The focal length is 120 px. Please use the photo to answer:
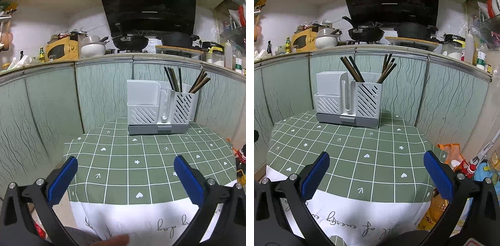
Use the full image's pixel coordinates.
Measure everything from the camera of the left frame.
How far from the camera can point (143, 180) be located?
246 mm

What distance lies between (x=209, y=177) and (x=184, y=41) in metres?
0.95

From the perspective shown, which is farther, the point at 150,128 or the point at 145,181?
the point at 150,128

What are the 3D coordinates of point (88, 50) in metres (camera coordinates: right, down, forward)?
(-0.243, -0.512, 0.686)

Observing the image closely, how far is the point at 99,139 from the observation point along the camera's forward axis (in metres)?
0.39

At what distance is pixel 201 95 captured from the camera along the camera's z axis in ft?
2.02

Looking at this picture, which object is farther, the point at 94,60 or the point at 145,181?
the point at 94,60

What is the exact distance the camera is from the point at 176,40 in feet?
2.24

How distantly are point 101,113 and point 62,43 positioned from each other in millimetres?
847

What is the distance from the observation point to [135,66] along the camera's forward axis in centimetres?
67.7

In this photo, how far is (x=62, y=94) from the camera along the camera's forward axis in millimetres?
721

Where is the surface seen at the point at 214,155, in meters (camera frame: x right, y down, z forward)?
(0.301, 0.108, 0.286)

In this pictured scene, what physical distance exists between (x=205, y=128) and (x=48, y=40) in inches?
64.63

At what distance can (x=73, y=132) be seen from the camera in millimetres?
900

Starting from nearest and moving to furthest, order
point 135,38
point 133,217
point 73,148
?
point 133,217, point 73,148, point 135,38

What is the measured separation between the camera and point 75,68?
2.558 ft

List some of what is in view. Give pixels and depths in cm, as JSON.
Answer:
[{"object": "white slotted utensil holder", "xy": [159, 108], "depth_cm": 37.8}, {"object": "green checked cloth", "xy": [144, 166], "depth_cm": 28.2}]

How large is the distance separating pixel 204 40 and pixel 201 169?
135.8 cm
